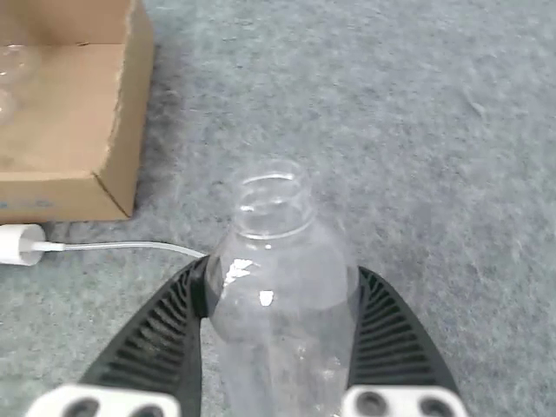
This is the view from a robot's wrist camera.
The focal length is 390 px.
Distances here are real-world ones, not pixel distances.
The straight-line distance between the spot at pixel (453, 33) and the spot at pixel (354, 405) is 33.7 cm.
The straight-line distance between the spot at pixel (367, 324) and the spot at pixel (202, 145) is 20.1 cm.
The straight-line distance between the spot at pixel (325, 111) and the spot at pixel (366, 304) is 20.2 cm.
Measured from the camera, the spot at pixel (202, 145) is 27.3 cm away.
In camera coordinates, the spot at pixel (210, 62) has a depth of 31.0 cm.
The spot at pixel (325, 111) is at a depth of 28.7 cm.
